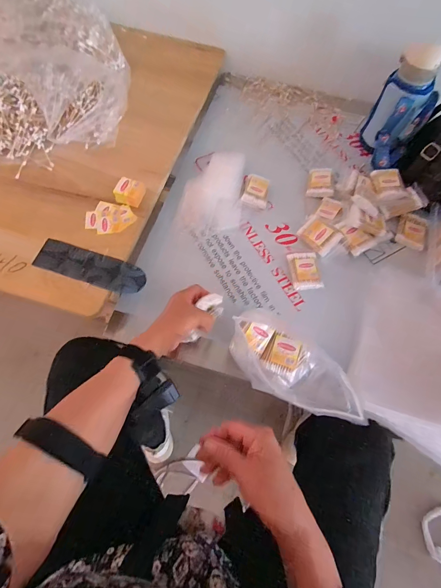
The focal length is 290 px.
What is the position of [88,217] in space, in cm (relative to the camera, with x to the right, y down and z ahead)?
(-24.6, -14.2, 54.6)

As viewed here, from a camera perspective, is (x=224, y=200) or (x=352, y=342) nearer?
(x=352, y=342)

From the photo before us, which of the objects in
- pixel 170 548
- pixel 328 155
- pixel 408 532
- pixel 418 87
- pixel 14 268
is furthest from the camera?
pixel 408 532

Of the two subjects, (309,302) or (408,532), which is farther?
(408,532)

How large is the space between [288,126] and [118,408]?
75.3 centimetres

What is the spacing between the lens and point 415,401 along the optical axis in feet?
1.573

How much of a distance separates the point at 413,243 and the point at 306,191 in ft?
0.801

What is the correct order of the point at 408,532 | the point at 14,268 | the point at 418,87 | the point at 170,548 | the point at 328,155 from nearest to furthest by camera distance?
1. the point at 170,548
2. the point at 14,268
3. the point at 418,87
4. the point at 328,155
5. the point at 408,532

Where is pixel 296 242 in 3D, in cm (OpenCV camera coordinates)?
(15.7, -10.7, 61.2)

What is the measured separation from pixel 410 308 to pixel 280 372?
11.31 inches

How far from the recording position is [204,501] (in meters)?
0.813

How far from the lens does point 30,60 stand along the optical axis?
0.609 m

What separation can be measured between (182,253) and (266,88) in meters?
0.553

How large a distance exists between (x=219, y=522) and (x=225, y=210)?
553 millimetres

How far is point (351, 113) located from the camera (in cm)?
76.4

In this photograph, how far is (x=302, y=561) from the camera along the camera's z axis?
0.254m

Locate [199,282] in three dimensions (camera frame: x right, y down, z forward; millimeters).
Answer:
(-40, -22, 566)

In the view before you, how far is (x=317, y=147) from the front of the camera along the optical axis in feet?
2.369

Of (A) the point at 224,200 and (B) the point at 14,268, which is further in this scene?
(A) the point at 224,200

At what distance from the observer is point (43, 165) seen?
1.947 ft

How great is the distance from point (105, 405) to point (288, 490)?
0.667ft

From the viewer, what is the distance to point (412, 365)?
49.9 centimetres

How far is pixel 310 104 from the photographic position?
0.777 meters
